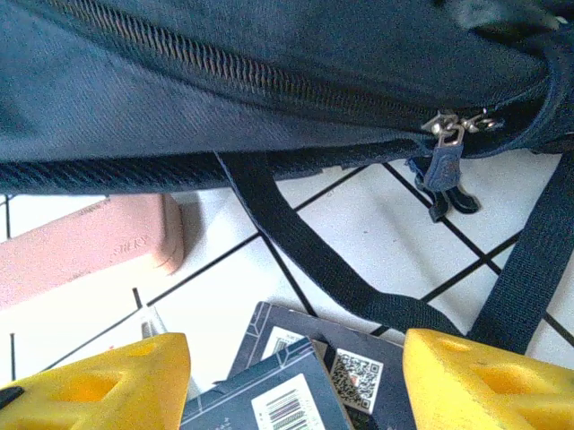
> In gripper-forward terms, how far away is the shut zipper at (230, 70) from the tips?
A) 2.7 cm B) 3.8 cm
A) 2.7 cm
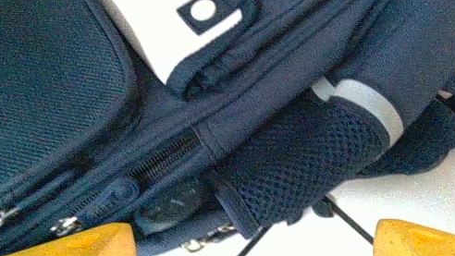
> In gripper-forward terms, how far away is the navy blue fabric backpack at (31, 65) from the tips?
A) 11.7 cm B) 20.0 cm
A) 11.7 cm
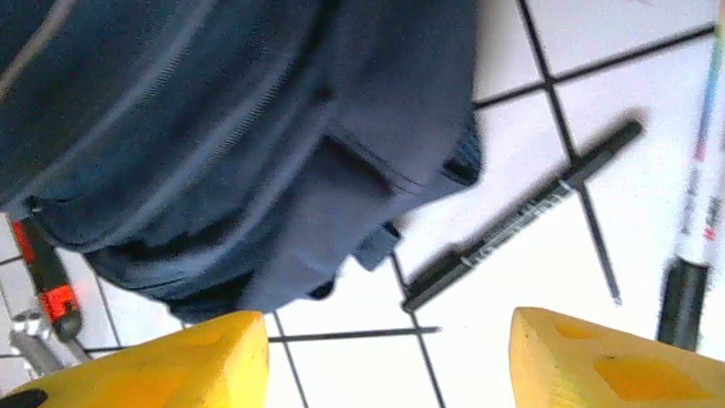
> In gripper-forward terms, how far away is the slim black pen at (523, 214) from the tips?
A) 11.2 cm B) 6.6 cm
A) 11.2 cm
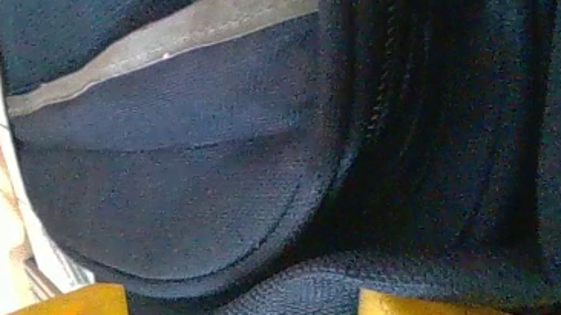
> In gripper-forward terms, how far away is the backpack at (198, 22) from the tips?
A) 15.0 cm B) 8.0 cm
B) 8.0 cm
